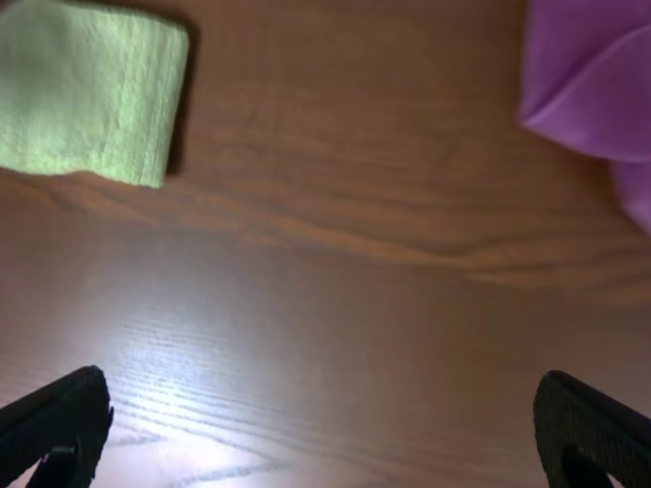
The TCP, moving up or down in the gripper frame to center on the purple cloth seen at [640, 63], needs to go 6.0 centimetres up.
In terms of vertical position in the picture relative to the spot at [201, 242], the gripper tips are further down.
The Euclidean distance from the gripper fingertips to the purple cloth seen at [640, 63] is 32.0 centimetres.
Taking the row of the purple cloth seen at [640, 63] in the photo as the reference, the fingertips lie below it.
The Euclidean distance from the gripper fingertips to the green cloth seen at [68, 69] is 33.2 centimetres.
